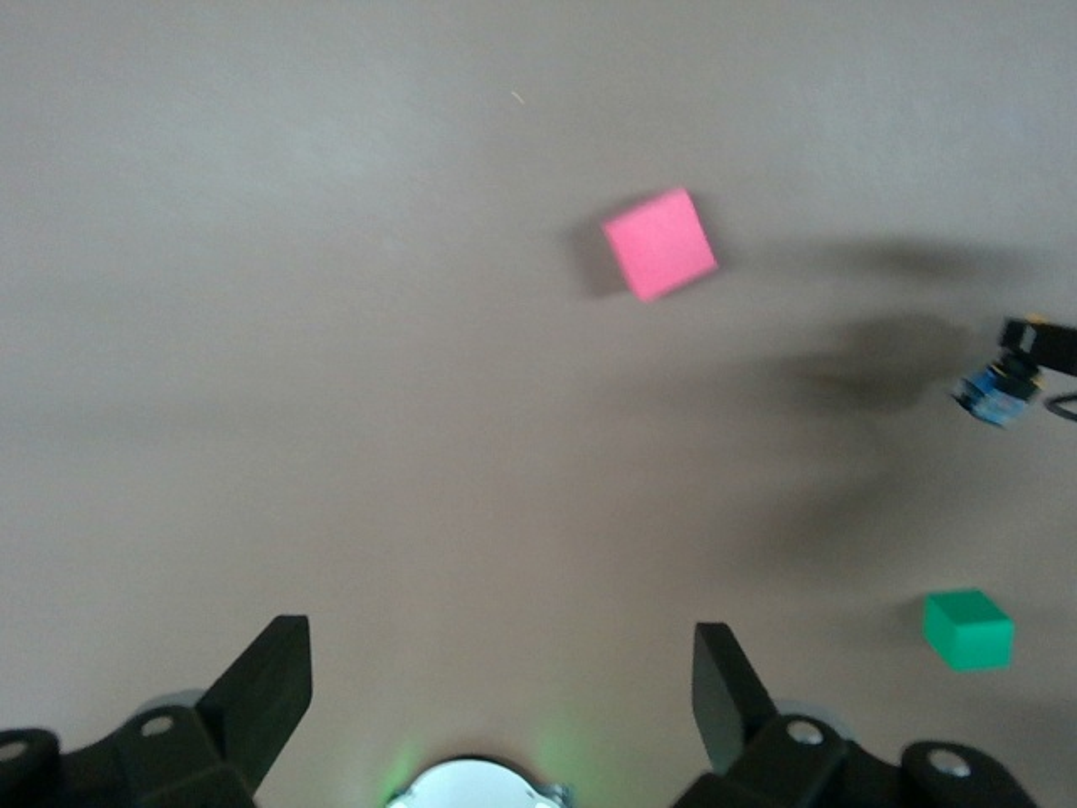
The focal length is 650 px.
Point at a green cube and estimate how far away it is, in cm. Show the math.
Pixel: (970, 632)
Endpoints: (966, 591), (972, 669)
Size in the image = sqrt((972 - 966)**2 + (669 - 591)**2) = 78 px
Actual size ~ 6.8 cm
Depth = focal length * actual size / size in the image = 650 * 6.8 / 78 = 56.7 cm
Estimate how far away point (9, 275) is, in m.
0.530
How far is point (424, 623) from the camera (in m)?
0.633
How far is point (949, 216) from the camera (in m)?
0.507
